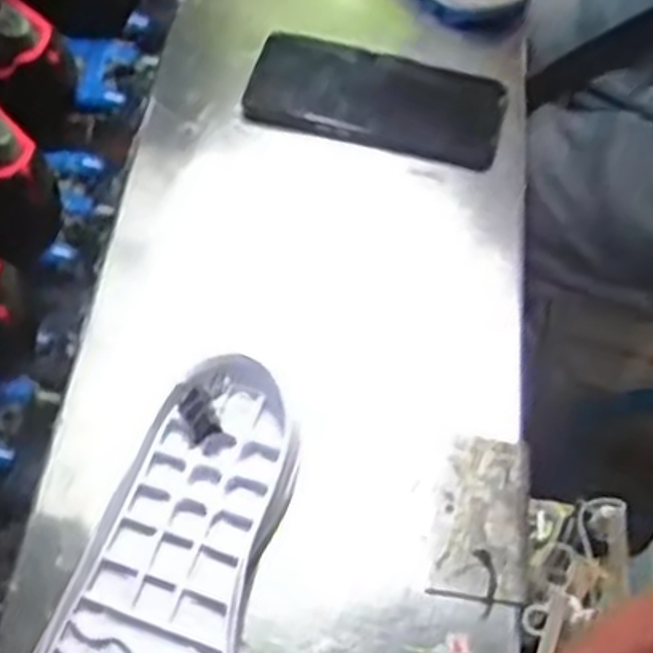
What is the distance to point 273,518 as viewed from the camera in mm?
481

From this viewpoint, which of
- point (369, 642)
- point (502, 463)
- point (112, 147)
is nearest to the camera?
point (369, 642)

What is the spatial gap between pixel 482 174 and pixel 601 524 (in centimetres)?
21.9

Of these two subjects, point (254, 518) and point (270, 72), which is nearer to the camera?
point (254, 518)

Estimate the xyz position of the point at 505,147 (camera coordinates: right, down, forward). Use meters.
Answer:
(0.108, -0.109, 0.627)

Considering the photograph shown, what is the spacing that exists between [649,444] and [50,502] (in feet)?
2.978

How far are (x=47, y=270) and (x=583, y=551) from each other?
35.7 cm

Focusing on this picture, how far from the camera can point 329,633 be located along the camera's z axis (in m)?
0.461

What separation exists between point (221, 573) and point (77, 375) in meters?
0.140

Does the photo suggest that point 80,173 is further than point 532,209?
No

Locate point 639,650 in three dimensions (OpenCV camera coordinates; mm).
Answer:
(104, 109, 344)

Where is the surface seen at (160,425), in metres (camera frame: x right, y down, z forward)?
(-0.084, 0.050, 0.505)

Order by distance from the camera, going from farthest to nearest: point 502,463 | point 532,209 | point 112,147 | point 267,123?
1. point 532,209
2. point 112,147
3. point 267,123
4. point 502,463

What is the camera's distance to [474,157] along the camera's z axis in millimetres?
625

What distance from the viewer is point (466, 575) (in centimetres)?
48.0

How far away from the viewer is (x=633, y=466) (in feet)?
4.103

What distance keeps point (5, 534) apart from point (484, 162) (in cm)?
42.5

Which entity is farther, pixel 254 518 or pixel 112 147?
pixel 112 147

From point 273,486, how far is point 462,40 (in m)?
0.380

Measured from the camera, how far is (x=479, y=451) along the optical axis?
516mm

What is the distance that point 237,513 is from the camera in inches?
18.81

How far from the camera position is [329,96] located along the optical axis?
641 mm

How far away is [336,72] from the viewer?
2.132 feet
